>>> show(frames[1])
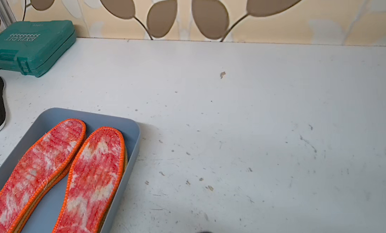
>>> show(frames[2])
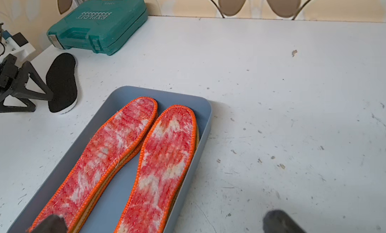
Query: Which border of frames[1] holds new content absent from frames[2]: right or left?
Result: Right.
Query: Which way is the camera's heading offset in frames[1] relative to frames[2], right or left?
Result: Right.
